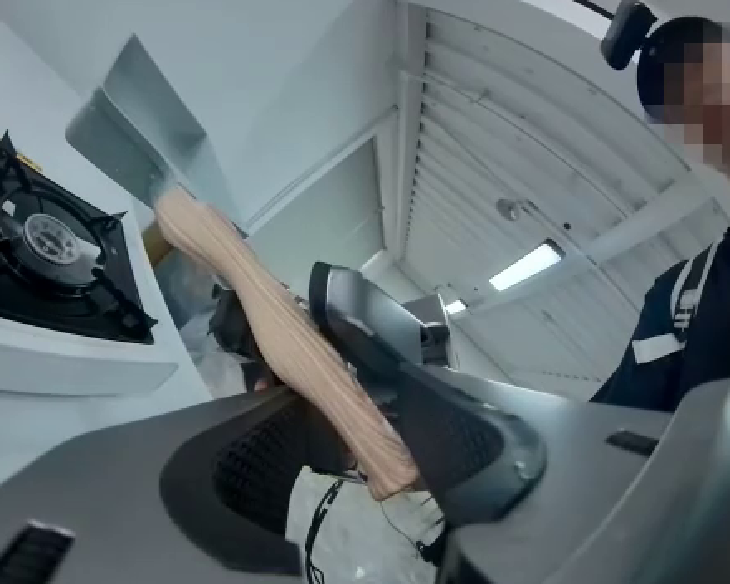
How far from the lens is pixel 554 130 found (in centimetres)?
117.9

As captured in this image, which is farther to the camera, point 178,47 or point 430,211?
point 430,211

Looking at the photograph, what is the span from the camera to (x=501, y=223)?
92.22 inches

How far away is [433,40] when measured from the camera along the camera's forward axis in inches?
47.76

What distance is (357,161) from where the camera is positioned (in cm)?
238.4

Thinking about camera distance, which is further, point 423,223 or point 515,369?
point 515,369

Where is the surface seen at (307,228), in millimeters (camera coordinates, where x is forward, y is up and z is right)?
(2680, 706, -643)

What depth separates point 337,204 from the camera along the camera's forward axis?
276.2cm

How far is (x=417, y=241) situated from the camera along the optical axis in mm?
4562

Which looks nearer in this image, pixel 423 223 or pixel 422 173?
pixel 422 173

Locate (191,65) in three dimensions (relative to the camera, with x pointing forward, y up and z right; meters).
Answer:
(0.664, 0.944, -0.755)

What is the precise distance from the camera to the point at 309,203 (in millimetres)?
2363

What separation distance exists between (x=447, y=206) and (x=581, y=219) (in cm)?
163.4

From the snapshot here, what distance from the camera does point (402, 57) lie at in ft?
4.264

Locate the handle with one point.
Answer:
[321, 370]

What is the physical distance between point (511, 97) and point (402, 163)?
1409 mm

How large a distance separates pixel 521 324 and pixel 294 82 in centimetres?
414.1

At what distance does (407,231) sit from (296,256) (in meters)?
2.338
